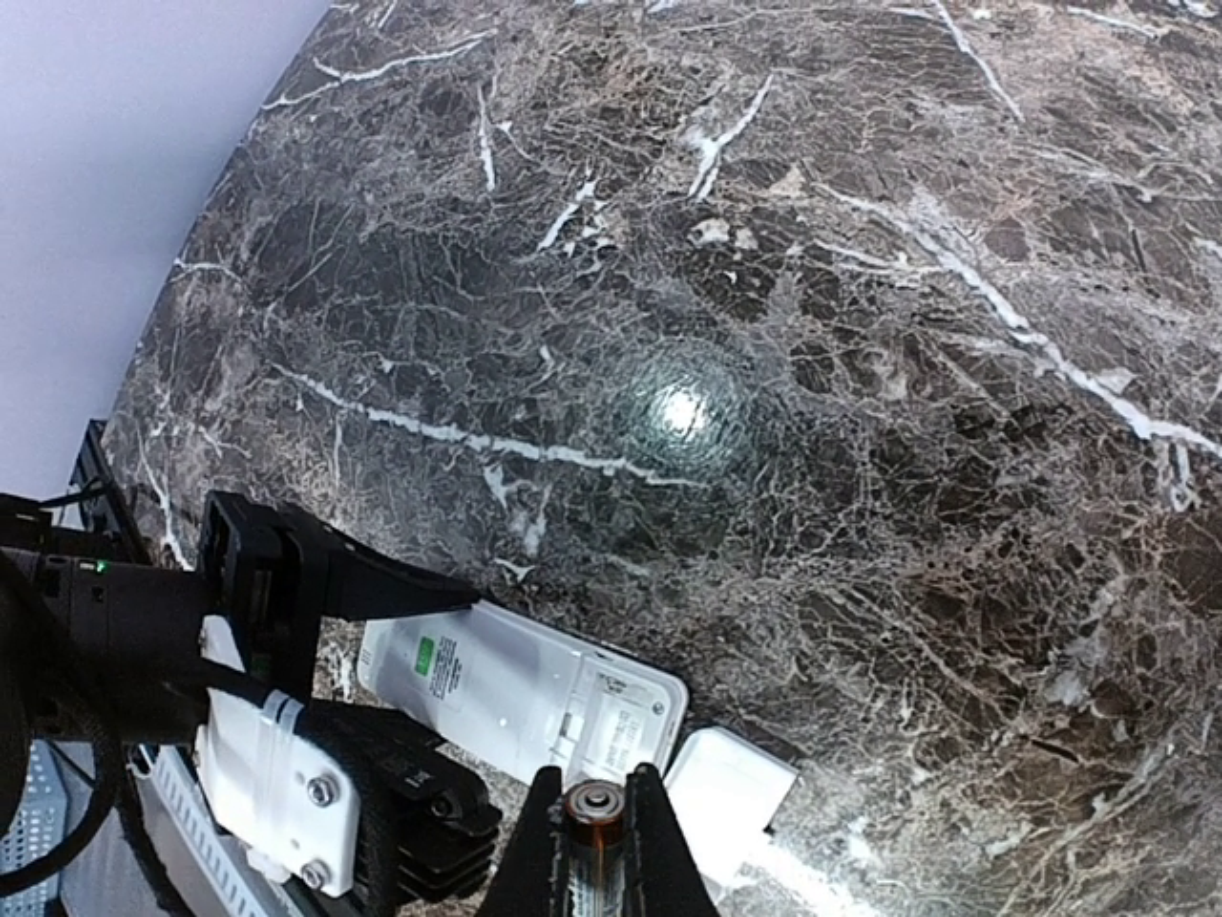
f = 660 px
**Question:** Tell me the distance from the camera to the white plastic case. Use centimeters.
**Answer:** 21.9 cm

